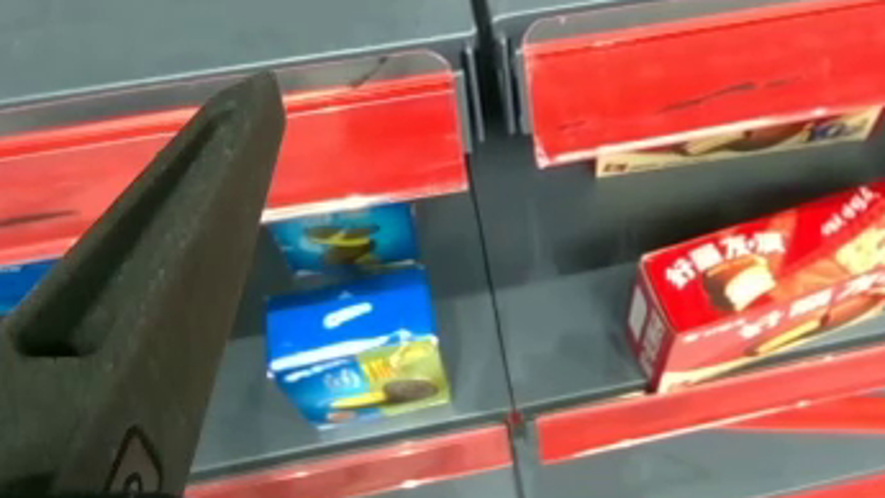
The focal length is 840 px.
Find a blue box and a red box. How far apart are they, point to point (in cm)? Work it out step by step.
Blue box: pixel (357, 370), depth ≈ 50.0 cm
Red box: pixel (806, 270), depth ≈ 52.6 cm
Difference across the image ≈ 28.2 cm
Depth difference = 52.6 − 50.0 = 2.6 cm
Distance = √(difference across the image² + depth difference²) = √(28.2² + 2.6²) = 28.3 cm
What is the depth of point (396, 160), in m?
0.254
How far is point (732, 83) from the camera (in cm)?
26.5
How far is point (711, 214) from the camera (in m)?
0.664
